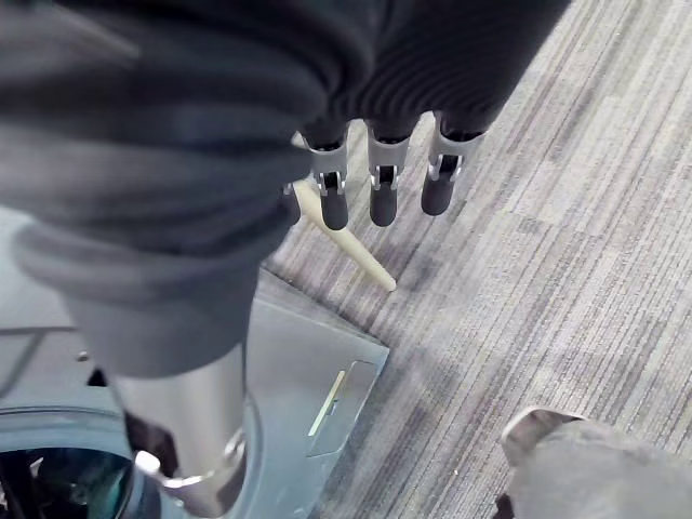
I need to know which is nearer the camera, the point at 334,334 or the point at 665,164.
The point at 334,334, I think.

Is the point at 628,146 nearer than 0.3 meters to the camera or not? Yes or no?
No

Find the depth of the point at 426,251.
0.621 meters, roughly.

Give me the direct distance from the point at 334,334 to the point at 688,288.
Approximately 0.489 meters.

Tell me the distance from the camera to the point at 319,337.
Close to 0.414 meters.

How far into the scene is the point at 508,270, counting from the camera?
Maybe 0.556 meters.

